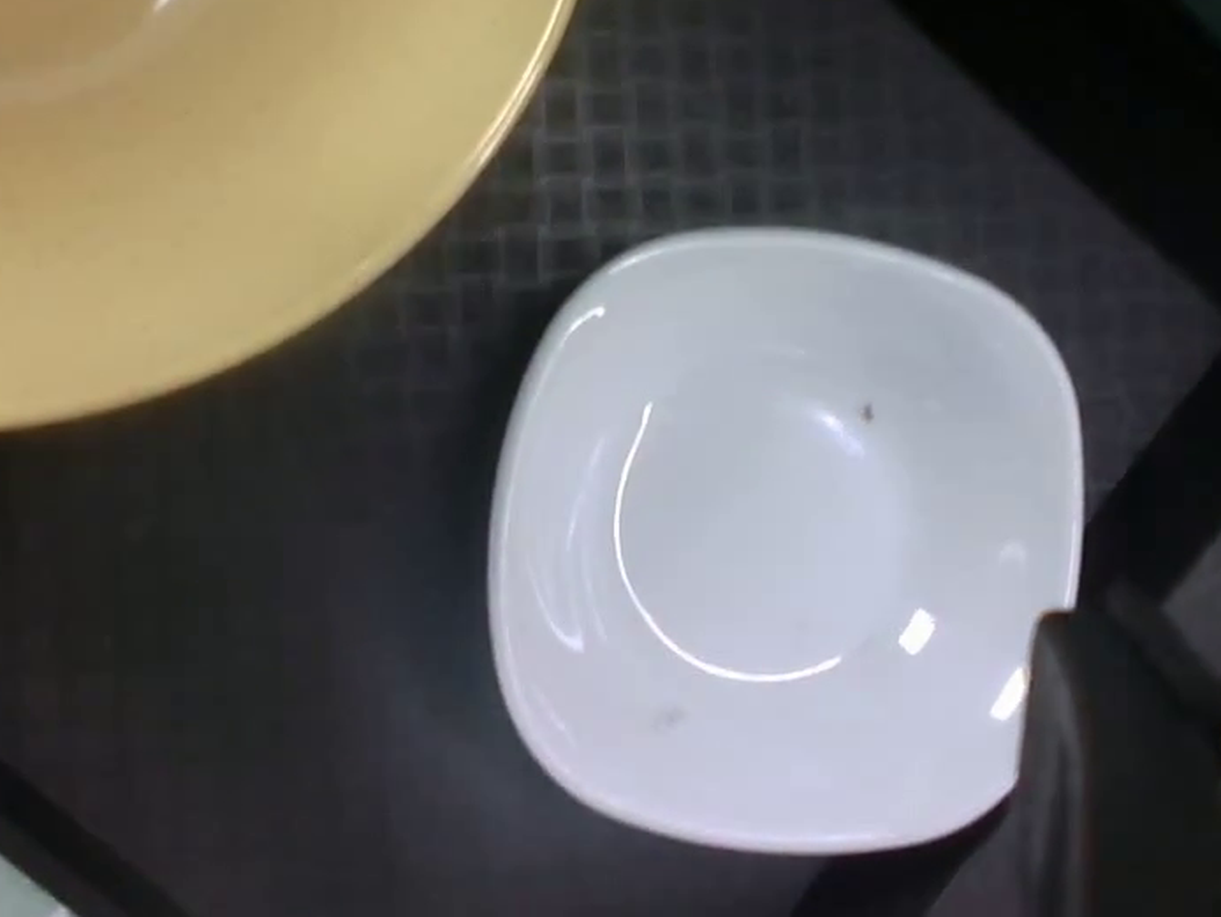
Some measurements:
Which way does the black tray at (25, 636) travel if it's shoved inward, toward the photo's middle, right or left?
Answer:
Right.
If the black tray at (25, 636) were pushed to the left in the image, would it end up nearer the photo's centre?
Answer:
No.
